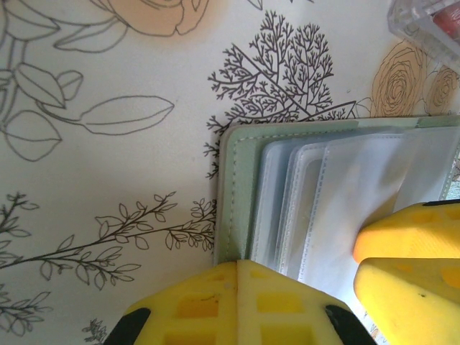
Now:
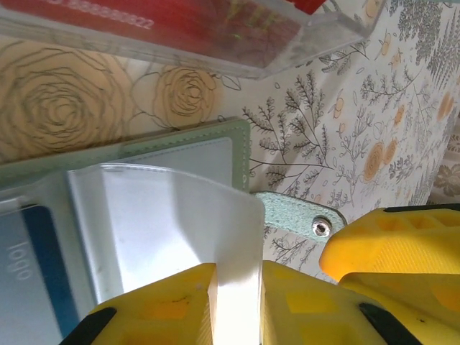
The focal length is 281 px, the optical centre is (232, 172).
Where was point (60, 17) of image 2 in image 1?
[445, 27]
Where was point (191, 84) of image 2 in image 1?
[446, 83]
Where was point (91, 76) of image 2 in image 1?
[414, 69]
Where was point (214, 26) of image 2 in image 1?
out of view
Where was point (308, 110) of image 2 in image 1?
out of view
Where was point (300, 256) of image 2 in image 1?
hidden
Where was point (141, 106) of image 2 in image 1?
[424, 94]
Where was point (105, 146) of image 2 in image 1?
[409, 118]
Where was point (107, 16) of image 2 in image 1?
out of view
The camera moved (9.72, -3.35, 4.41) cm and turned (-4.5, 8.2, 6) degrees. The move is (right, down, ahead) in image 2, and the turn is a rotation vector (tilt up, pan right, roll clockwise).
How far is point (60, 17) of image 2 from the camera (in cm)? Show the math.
In image 1: (445, 27)
Lens distortion: small
With the camera's turn undone = (445, 27) rotated by (4.5, -8.2, -6) degrees = (379, -7)
Disparity in x = 379 − 60 = 319 px
Pixels from centre = 379 − 232 = 147 px
Depth = (focal length × move right − pixels from centre × move ahead) / disparity = (281 × 9.72 − 147 × 4.41) / 319 = (2731.32 − 648.27) / 319 = 2083.05 / 319 = 6.5 cm
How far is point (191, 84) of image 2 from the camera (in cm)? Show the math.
In image 1: (446, 83)
Lens distortion: small
With the camera's turn undone = (446, 83) rotated by (4.5, -8.2, -6) degrees = (383, 48)
Disparity in x = 383 − 191 = 192 px
Pixels from centre = 383 − 232 = 151 px
Depth = (focal length × move right − pixels from centre × move ahead) / disparity = (281 × 9.72 − 151 × 4.41) / 192 = (2731.32 − 665.91) / 192 = 2065.41 / 192 = 10.8 cm
